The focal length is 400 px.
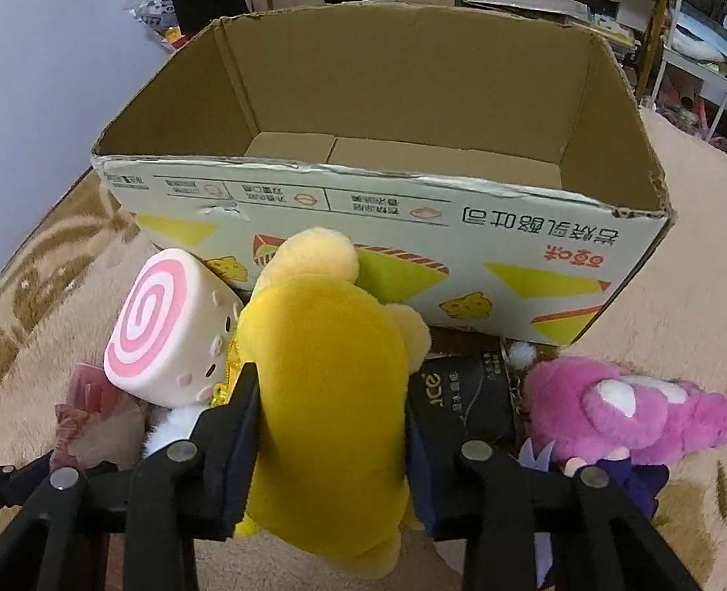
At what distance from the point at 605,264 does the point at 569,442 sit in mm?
70

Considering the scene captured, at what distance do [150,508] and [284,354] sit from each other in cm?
5.2

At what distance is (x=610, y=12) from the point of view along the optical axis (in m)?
0.650

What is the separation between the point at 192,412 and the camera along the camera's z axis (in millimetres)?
184

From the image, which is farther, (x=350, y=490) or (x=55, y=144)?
(x=55, y=144)

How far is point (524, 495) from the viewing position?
65mm

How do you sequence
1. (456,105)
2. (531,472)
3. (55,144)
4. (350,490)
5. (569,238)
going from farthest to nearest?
(55,144), (456,105), (569,238), (350,490), (531,472)

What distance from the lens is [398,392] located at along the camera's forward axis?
0.102 m

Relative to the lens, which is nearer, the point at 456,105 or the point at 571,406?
the point at 571,406

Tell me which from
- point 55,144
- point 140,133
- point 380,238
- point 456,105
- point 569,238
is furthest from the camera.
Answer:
point 55,144

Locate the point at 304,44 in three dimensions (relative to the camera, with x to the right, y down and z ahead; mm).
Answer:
(-35, -161, 221)

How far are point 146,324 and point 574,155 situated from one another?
268mm

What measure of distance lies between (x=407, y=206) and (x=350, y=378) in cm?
6.2

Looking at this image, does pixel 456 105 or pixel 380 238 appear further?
pixel 456 105

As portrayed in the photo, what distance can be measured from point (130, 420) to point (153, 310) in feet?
0.227

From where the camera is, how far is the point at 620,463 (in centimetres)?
13.5

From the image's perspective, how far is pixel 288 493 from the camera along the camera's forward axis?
9.7cm

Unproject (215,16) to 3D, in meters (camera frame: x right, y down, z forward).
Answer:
(-0.356, -0.692, 0.777)

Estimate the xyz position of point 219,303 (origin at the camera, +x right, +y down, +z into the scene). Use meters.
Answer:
(-0.072, 0.004, 0.195)

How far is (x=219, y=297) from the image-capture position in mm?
195

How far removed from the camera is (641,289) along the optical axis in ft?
0.701

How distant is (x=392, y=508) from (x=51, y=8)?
119.1cm

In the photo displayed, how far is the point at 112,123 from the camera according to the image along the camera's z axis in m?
0.158
